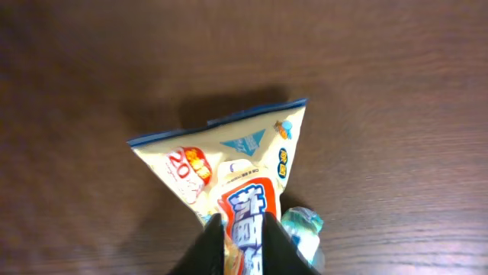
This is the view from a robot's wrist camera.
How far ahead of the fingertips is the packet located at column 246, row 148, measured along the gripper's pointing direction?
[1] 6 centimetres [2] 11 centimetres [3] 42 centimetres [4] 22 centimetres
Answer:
[1]
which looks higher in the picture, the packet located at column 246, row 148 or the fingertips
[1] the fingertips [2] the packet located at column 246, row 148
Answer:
[2]
